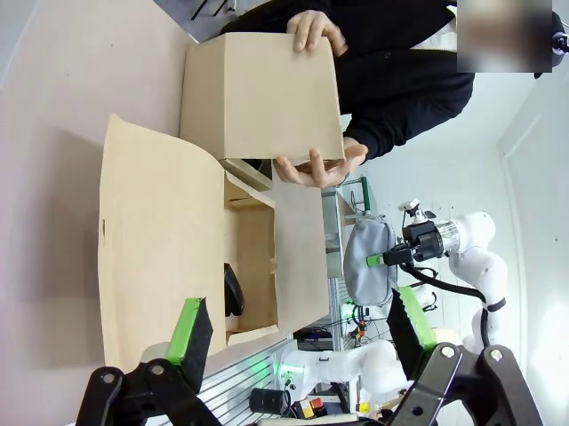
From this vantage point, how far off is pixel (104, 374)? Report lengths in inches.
3.3

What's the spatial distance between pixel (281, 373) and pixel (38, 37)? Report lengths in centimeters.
109.3

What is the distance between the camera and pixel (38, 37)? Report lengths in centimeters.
23.8

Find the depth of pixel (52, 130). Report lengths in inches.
10.6

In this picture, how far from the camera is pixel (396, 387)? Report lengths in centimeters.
86.4

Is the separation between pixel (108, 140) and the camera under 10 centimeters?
No.

